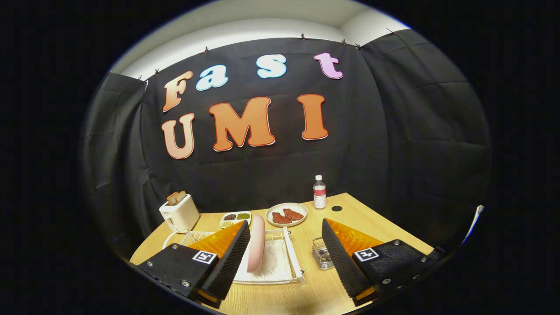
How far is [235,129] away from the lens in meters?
0.703

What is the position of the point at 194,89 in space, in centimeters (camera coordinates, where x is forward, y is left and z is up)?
(62.8, 54.4, 51.0)

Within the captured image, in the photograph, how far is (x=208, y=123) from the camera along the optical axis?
0.682 meters

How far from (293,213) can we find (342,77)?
0.947 meters

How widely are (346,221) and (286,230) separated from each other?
279 mm

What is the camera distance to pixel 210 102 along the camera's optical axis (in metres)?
0.658

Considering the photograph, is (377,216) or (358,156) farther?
(358,156)

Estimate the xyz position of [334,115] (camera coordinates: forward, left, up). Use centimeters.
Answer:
(74.3, -29.2, 31.3)

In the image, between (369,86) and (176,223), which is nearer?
(176,223)

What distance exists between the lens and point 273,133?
72.9cm

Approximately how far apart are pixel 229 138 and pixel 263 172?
11.10 inches

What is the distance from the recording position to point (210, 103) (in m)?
0.660

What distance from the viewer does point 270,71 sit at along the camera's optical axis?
0.655 m

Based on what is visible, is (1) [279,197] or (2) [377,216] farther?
(1) [279,197]

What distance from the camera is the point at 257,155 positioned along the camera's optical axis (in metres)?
0.743

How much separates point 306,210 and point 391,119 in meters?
0.804

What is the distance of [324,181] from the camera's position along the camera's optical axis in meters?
0.808

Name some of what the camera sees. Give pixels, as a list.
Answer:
- pale pink plate (256, 243)
- white dish rack (292, 255)
- small wire basket (322, 254)
